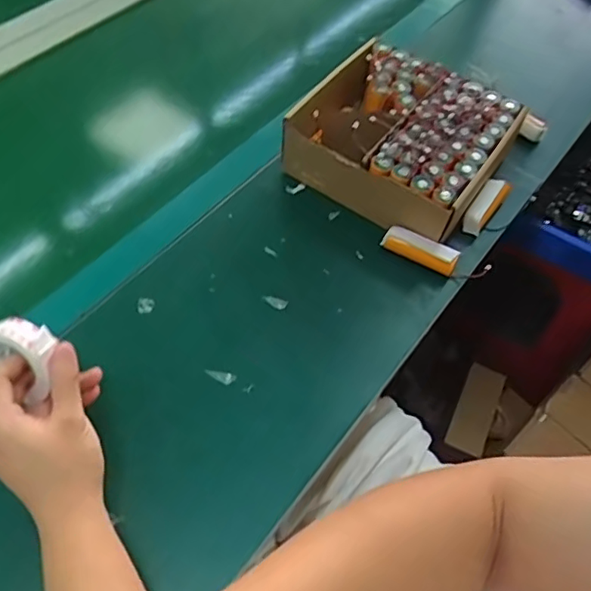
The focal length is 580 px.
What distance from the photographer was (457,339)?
122.9 centimetres

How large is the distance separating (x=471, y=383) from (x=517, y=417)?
13.6 centimetres

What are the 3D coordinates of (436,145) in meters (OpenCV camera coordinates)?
(0.136, -0.144, 0.561)

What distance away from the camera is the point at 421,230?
57.1cm

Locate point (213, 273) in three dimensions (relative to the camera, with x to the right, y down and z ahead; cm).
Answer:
(-7.9, -2.1, 56.1)

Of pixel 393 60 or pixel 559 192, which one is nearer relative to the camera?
pixel 393 60

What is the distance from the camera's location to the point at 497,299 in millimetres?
1068

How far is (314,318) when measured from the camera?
54.4 cm

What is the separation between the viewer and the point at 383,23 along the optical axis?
0.784 m

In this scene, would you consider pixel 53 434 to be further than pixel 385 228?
No

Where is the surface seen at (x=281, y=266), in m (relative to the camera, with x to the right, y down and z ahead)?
(-0.014, -0.029, 0.576)

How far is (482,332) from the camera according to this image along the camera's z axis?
1191mm

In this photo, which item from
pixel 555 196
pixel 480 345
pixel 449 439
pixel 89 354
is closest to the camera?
pixel 89 354

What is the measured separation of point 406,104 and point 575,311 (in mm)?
701

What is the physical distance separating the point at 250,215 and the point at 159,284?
122 mm

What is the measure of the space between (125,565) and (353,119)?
1.387 ft

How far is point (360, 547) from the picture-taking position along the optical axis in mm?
315

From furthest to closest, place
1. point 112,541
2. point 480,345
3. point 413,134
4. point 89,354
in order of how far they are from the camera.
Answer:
point 480,345 → point 413,134 → point 89,354 → point 112,541

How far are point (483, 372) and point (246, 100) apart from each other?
78.5 centimetres

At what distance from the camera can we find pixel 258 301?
0.551m

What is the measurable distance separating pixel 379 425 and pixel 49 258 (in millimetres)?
364

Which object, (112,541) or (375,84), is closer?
(112,541)

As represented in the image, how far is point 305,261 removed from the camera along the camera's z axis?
57.9 centimetres
